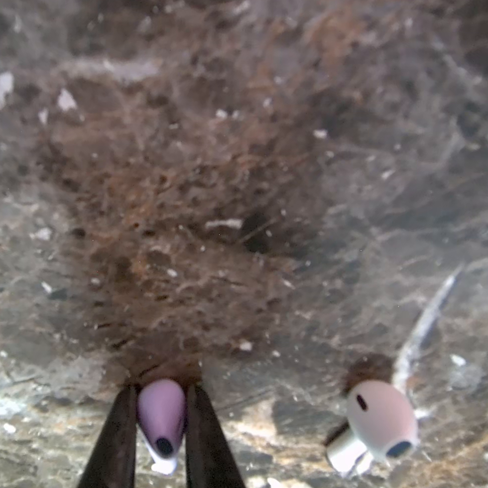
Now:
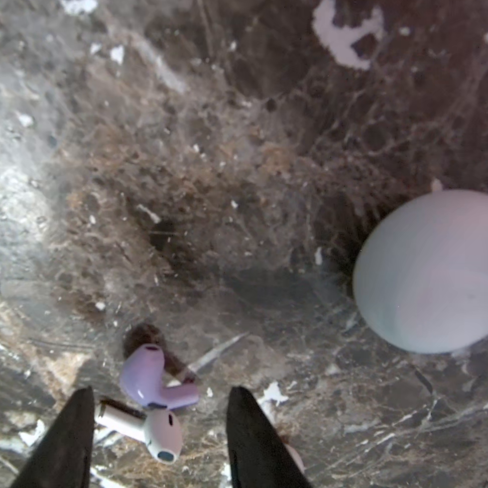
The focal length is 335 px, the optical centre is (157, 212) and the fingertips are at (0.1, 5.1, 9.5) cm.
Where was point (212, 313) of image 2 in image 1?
[390, 273]
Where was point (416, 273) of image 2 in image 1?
out of view
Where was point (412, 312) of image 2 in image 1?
out of view
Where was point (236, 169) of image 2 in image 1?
[290, 91]
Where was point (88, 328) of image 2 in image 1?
[251, 373]
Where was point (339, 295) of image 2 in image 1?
out of view
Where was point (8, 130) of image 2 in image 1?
[39, 255]
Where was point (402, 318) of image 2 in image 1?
out of view
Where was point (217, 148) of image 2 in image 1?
[247, 90]
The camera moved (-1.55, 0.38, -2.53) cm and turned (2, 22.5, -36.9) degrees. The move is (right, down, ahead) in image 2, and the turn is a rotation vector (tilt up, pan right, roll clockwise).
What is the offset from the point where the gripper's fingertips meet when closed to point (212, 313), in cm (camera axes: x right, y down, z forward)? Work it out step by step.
In image 1: (390, 273)
Lens distortion: small
Corrected for the turn = (390, 273) rotated by (-2, -22.5, 36.9) degrees = (167, 350)
Shift in x = 167 - 212 = -45 px
Pixels from centre = 167 - 157 = 10 px
Depth = (focal length * move right - pixels from centre * move ahead) / shift = (335 * (-1.55) - 10 * (-2.53)) / (-45) = (-519.25 - (-25.3)) / (-45) = -493.95 / (-45) = 11.0 cm
Right of the camera: about 1.8 cm
Down from the camera: about 3.1 cm
From the fingertips = (right, down, depth) - fingertips = (1.8, 3.1, 11.0) - (0.1, 5.1, 9.5) = (1.7, -2.0, 1.5) cm
Between the fingers? no
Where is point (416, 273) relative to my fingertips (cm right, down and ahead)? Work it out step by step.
In image 1: out of view, so can't triangulate
Estimated depth: about 9.4 cm
Right of the camera = (x - centre x) * depth / focal length = (416 - 157) * 9.4 / 335 = 7.3 cm
Down from the camera = (y - centre y) * depth / focal length = (273 - 212) * 9.4 / 335 = 1.7 cm
From the fingertips = (right, down, depth) - fingertips = (7.3, 1.7, 9.4) - (0.1, 5.1, 9.5) = (7.2, -3.4, -0.1) cm
Between the fingers? no
